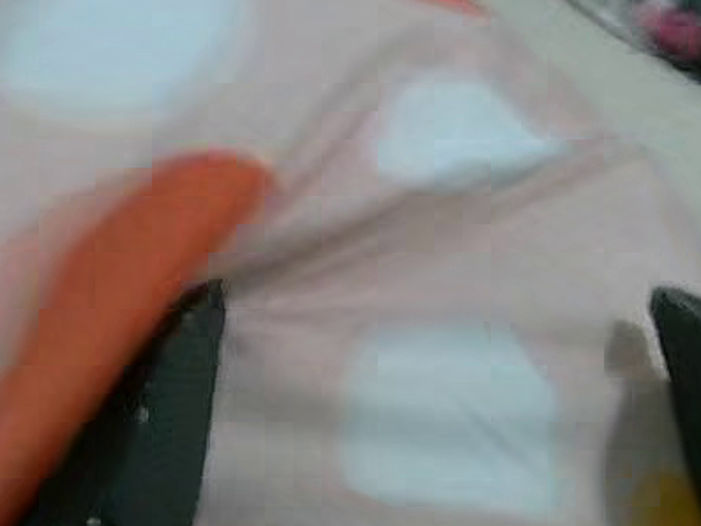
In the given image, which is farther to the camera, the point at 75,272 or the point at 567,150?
the point at 567,150

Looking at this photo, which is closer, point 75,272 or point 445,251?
point 75,272

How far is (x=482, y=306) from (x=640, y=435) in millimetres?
30

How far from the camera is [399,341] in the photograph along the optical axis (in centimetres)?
11.0

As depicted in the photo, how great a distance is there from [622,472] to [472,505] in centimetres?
2.2

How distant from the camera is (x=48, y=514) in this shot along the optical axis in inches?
2.62

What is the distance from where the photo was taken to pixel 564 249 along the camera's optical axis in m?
0.12

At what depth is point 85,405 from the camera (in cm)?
7.8

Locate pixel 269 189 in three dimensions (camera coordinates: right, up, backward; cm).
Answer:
(-1.2, 1.1, -10.6)

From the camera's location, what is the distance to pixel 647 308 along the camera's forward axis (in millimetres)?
118

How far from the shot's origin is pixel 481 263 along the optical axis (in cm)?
12.0

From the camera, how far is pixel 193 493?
10.1 centimetres

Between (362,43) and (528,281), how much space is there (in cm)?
5.0

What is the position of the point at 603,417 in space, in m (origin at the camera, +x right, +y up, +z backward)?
(0.038, -0.023, -0.107)

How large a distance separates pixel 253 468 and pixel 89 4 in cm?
7.6

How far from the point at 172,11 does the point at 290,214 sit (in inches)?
1.57

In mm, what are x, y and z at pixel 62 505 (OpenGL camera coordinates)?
(-26, -22, -67)

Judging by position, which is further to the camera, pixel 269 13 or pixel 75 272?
pixel 269 13

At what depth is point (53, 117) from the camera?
10.0cm

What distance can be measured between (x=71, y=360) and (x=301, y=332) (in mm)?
38

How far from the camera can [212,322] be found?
10.6 cm
